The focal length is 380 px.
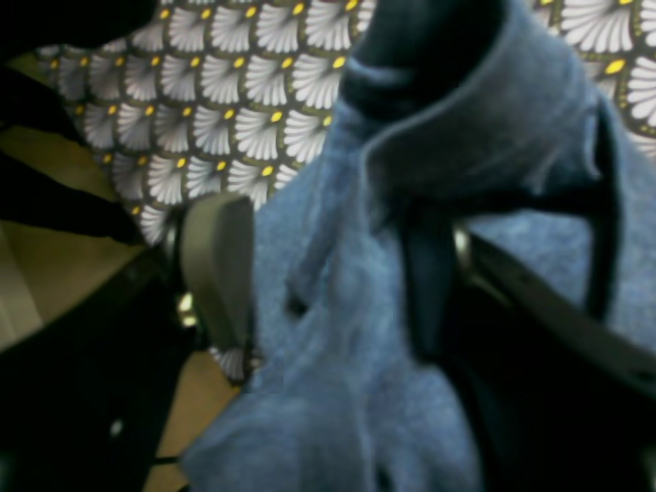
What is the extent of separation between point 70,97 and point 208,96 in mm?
99

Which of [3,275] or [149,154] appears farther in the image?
[3,275]

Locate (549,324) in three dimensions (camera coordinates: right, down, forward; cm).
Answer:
(3.7, 1.3, 6.2)

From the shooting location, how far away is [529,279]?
0.073m

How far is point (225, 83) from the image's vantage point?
0.194 metres

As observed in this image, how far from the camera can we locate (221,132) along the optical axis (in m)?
0.195

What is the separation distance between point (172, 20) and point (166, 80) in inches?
1.26

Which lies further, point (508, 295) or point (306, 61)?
point (306, 61)

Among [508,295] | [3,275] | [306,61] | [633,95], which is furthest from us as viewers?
[3,275]

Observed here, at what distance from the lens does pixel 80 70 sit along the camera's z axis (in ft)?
0.735

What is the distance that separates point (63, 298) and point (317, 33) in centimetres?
134.4

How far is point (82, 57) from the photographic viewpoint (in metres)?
0.224

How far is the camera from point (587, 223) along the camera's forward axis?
0.373 feet

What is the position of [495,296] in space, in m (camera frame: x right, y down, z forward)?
(0.032, 0.010, 0.071)

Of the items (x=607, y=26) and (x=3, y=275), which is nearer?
(x=607, y=26)

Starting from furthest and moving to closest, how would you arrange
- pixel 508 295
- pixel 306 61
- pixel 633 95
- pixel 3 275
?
1. pixel 3 275
2. pixel 306 61
3. pixel 633 95
4. pixel 508 295

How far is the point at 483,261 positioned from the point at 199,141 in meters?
0.168

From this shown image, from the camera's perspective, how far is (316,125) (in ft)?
0.589

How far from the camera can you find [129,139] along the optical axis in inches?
8.40

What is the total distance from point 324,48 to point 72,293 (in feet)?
4.304

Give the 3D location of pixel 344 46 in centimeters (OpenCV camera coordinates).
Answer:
(0.8, -9.3, 17.5)

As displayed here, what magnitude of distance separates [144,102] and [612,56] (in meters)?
0.223

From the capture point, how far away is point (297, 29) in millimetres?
182
